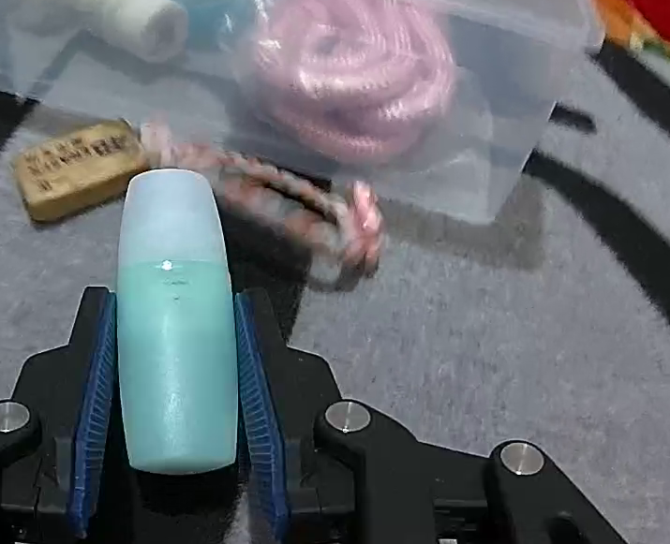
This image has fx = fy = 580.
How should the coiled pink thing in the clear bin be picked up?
Lift the whole coil gently from underneath or around its sides so it doesn't unravel or snag.
does the surface at [558, 113] exceed 36 cm in distance from the camera
No
I'd like the distance from the camera to the point near [78, 168].
15.8 cm
The surface at [645, 151] and the teal bottle near [176, 331]: which of them is farther from the lens?
The surface at [645, 151]
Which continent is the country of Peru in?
Peru is in South America.
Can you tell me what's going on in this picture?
A black gripper with blue pads is around a teal bottle with a pale cap, in front of a wooden tag on a braided cord and a clear plastic bin holding a pink coiled item, all on a gray and black patterned fabric.
